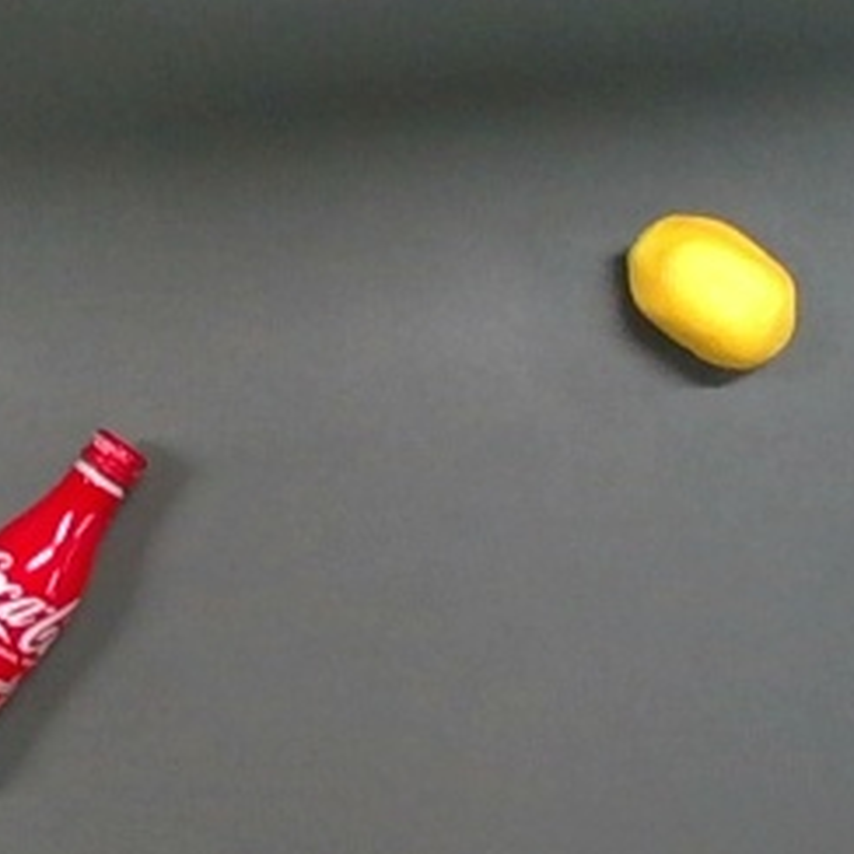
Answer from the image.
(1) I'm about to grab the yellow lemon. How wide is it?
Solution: 5.6 centimeters
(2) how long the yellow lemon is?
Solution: 8.3 centimeters
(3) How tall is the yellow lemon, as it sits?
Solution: 3.8 centimeters
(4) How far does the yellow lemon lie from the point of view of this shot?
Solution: 61.7 centimeters
